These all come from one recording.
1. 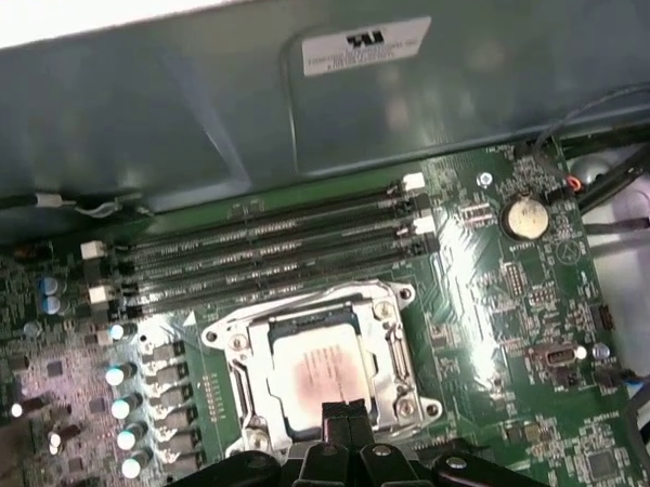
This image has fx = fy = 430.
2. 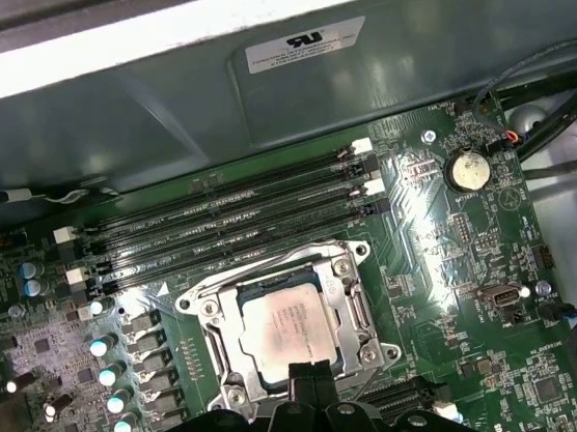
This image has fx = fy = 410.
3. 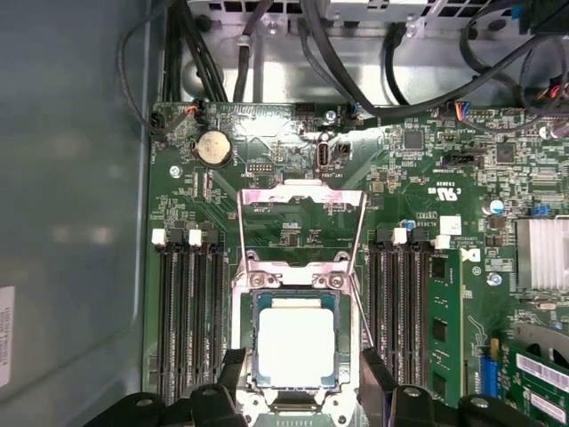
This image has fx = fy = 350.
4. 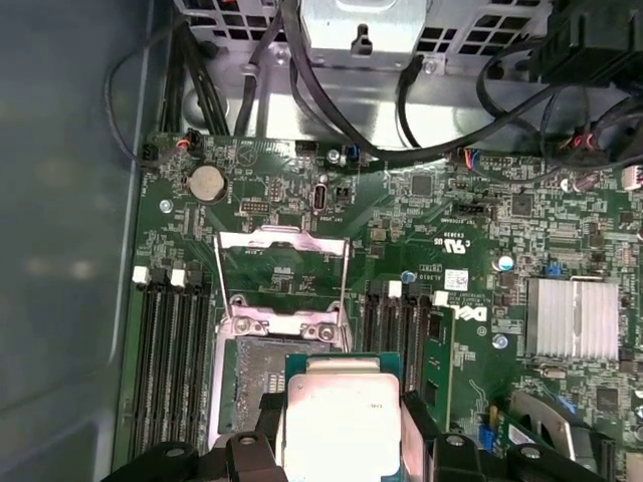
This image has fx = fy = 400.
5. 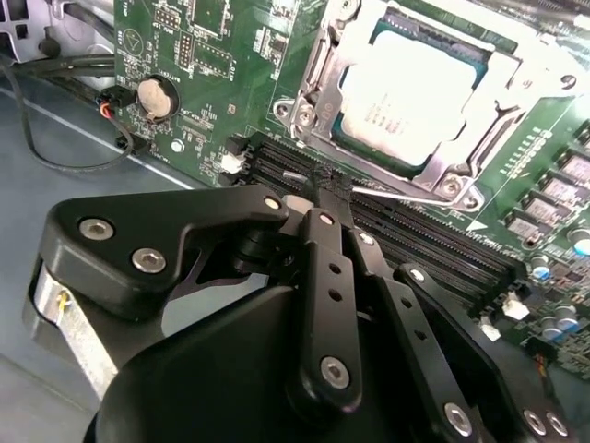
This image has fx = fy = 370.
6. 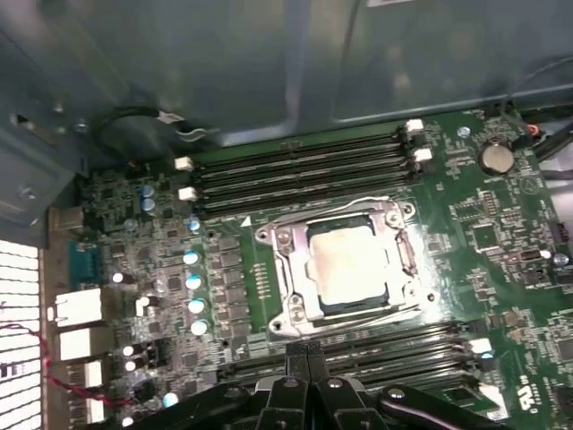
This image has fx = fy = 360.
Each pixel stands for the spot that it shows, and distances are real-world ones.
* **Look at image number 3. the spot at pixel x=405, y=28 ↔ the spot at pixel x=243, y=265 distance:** 18.6 centimeters.
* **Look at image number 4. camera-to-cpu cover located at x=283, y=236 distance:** 22.4 centimeters.
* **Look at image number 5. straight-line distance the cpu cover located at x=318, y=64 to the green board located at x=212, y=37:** 5.3 centimeters.
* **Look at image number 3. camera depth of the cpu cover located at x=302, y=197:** 21.4 centimeters.
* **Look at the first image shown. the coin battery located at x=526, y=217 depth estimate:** 20.8 centimeters.
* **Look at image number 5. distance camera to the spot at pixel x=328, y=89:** 15.0 centimeters.
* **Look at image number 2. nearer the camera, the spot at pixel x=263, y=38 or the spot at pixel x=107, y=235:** The spot at pixel x=263, y=38.
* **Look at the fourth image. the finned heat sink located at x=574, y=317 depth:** 21.2 centimeters.
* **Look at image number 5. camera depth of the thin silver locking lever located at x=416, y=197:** 16.6 centimeters.
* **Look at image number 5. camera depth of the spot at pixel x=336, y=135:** 16.0 centimeters.
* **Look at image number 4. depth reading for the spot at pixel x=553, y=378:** 21.8 centimeters.
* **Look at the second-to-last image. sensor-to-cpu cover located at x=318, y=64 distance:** 14.7 centimeters.
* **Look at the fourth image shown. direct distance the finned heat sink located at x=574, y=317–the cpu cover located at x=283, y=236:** 16.3 centimeters.
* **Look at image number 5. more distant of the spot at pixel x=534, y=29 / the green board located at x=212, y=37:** The green board located at x=212, y=37.
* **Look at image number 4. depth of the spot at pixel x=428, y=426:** 12.0 centimeters.
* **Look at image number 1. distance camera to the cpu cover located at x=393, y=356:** 19.8 centimeters.
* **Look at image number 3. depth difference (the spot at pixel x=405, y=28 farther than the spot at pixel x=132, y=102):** 4.8 centimeters.
